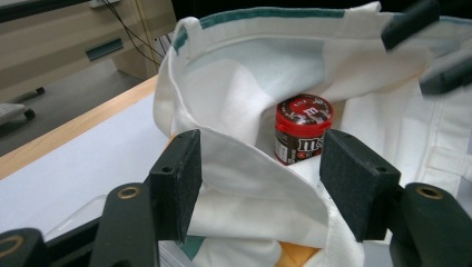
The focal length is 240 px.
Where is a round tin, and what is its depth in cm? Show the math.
Pixel: (305, 112)
Opposite edges: (304, 94), (304, 158)
Apparent span = 158 − 94 = 64 px
True span ≈ 7.7 cm
Depth = focal length × true span / apparent span = 240 × 7.7 / 64 = 28.9 cm
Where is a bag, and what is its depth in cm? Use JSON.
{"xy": [251, 57], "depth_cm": 26.8}
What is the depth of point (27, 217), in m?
0.28
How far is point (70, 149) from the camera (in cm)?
36.9
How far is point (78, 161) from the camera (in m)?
0.35
